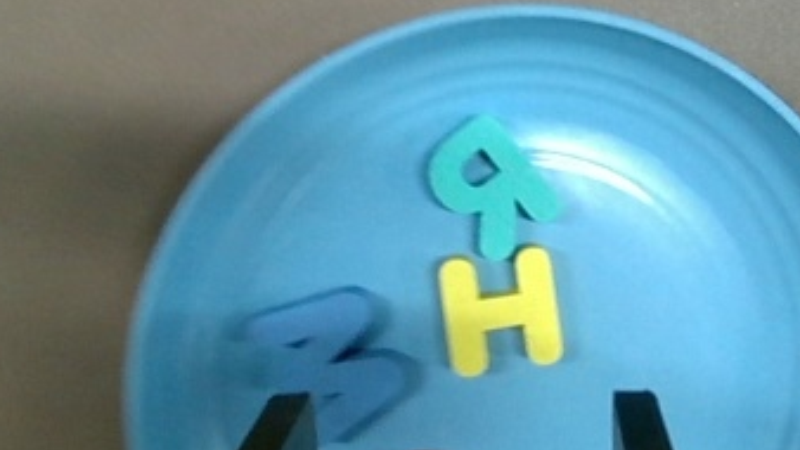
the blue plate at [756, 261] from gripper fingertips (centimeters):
11.5
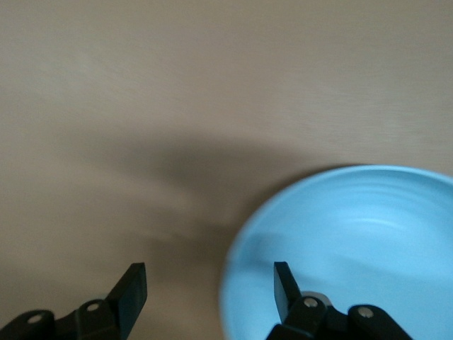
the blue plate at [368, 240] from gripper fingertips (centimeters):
10.9
